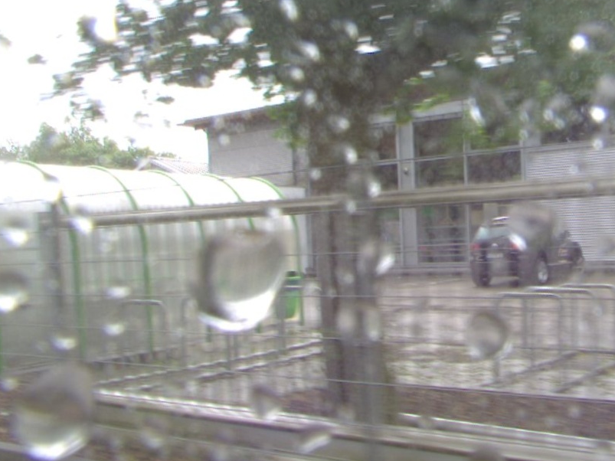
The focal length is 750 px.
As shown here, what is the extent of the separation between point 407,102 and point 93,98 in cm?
227

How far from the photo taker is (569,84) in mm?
3500

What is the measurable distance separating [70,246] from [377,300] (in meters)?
2.76

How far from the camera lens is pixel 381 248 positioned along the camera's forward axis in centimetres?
420

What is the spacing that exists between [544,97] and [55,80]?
296cm

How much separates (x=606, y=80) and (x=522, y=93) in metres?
1.40

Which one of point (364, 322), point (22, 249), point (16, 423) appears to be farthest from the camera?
point (22, 249)

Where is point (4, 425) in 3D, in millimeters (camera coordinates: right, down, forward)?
(-2150, 1364, 5772)

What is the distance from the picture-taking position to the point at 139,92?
18.4ft

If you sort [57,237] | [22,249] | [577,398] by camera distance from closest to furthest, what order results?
[57,237], [577,398], [22,249]

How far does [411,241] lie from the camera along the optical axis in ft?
11.7

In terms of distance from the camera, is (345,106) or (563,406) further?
(563,406)

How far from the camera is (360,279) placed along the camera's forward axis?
3.57 meters

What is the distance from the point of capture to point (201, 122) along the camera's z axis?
34.5m

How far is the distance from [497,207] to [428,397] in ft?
10.2

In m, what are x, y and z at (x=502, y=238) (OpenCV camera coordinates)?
(0.81, 0.03, 3.05)

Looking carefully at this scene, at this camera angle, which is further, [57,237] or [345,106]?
[57,237]

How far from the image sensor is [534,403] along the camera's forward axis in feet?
18.5

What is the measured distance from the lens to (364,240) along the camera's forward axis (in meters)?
3.55

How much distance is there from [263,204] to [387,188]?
0.97 m

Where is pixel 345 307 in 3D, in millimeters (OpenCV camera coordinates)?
(222, 415, 4230)

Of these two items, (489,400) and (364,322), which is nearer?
(364,322)

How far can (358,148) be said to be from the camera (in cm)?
436
